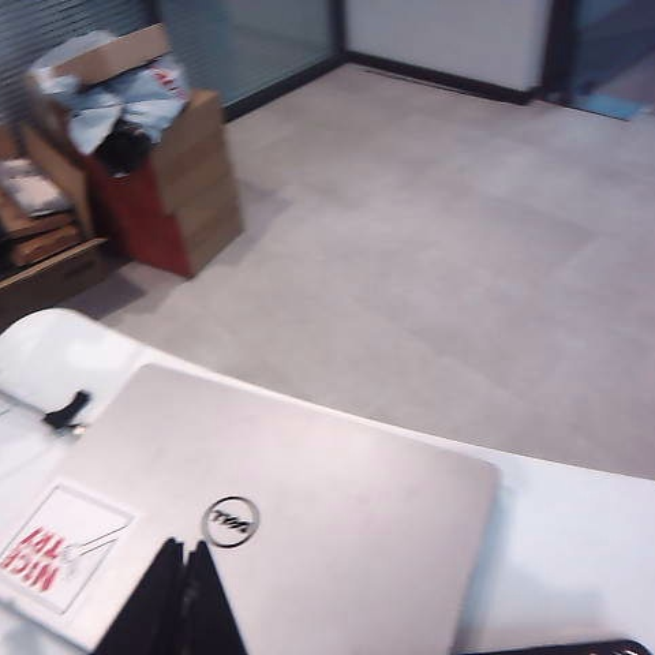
Gripper shoves the red-and-white sticker seen at (x=57, y=550) sideways, camera view: which way does it go, left or right?
=> left
Once the picture is given a quarter turn to the left, is the red-and-white sticker seen at (x=57, y=550) positioned lower or higher than the round Dell logo seen at (x=232, y=521)?
=> lower
